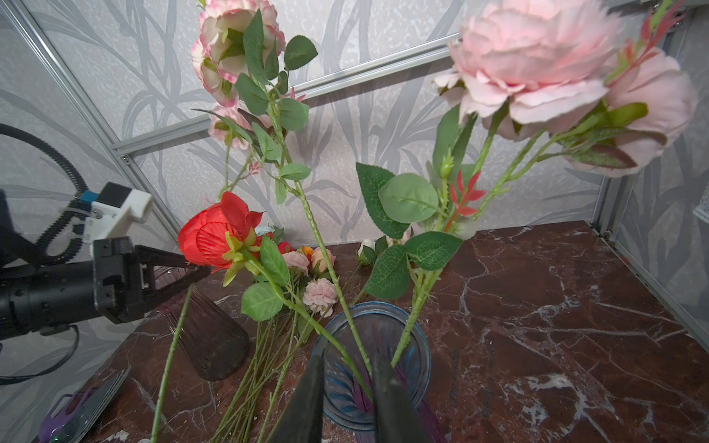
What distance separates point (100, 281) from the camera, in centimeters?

Its depth is about 23.3 centimeters.

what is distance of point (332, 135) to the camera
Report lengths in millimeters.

598 millimeters.

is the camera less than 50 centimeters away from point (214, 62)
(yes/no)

yes

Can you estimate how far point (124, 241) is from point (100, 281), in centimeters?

Best guess: 4.1 centimeters.

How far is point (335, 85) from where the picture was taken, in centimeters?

50.7 centimeters from the camera.

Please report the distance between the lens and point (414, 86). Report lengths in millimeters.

The depth is 507 millimeters.

